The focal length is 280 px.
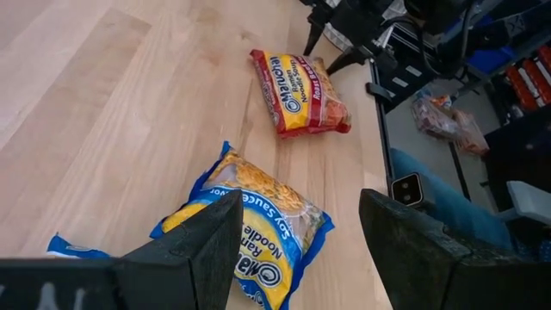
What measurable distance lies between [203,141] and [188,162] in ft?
0.10

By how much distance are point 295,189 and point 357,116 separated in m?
0.20

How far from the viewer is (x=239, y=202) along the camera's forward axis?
0.10 m

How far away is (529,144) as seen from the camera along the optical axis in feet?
7.12

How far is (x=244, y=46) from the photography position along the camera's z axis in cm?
41.1

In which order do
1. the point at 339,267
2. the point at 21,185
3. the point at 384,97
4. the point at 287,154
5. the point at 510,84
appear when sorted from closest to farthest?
the point at 21,185 → the point at 339,267 → the point at 287,154 → the point at 384,97 → the point at 510,84

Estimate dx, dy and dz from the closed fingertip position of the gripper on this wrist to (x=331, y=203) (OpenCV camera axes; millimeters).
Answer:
(57, 38, 235)

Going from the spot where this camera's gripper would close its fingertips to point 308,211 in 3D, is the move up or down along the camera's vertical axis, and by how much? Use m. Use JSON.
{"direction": "down", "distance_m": 0.033}

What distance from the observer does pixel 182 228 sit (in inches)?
2.88

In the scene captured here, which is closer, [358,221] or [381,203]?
[381,203]

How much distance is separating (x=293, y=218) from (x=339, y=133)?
0.20 meters

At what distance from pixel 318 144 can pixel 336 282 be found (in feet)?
0.58

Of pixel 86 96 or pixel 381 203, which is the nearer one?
pixel 381 203

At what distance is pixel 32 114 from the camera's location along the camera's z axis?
239mm

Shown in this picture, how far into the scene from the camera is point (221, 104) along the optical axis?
339mm

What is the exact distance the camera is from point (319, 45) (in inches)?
20.08

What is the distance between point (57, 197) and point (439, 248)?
26.3 centimetres

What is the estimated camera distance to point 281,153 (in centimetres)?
34.5

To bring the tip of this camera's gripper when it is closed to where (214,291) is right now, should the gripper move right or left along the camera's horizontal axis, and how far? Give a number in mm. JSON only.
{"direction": "left", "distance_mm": 27}

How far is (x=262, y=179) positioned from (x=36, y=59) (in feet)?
0.80

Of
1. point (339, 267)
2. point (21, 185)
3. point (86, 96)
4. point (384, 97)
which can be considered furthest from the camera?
point (384, 97)

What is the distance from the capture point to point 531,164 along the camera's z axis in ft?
6.76

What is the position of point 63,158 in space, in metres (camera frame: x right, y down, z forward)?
(-0.181, 0.001, 0.233)

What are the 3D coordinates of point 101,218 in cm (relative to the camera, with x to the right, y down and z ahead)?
(-14.4, 4.9, 22.5)

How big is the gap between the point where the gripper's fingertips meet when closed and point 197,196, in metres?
0.15

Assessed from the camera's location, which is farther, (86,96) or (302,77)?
(302,77)

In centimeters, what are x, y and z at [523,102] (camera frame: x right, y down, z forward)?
(259.1, -57.9, 291.2)
